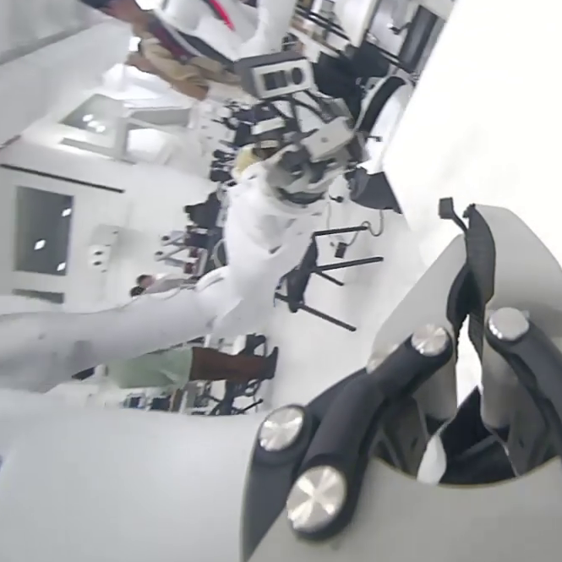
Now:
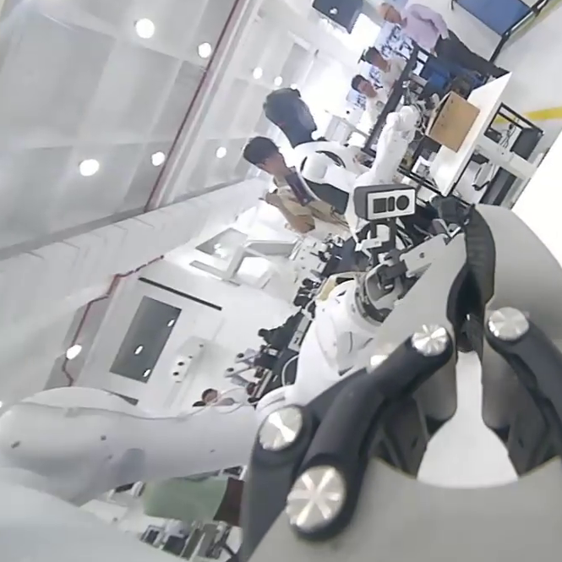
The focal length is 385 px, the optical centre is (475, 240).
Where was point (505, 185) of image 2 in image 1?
[427, 27]
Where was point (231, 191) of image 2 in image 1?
[78, 43]
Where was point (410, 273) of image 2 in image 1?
[315, 158]
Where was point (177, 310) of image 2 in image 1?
[67, 198]
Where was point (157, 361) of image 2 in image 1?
[68, 253]
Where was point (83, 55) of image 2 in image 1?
out of view
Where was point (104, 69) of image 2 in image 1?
out of view
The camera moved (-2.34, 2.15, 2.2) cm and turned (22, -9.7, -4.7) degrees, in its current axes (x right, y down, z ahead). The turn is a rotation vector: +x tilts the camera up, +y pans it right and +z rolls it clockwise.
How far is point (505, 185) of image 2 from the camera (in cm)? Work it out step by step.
In image 1: (427, 27)
Lens distortion: small
Corrected for the turn = (427, 27) rotated by (-22, 9.7, 4.7) degrees = (505, 193)
Parallax in y = 193 - 185 = 8 px, too small to triangulate
Estimated depth: about 222.5 cm
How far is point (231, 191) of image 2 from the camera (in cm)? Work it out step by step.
In image 1: (78, 43)
Lens distortion: too large to triangulate
Estimated depth: about 517.5 cm
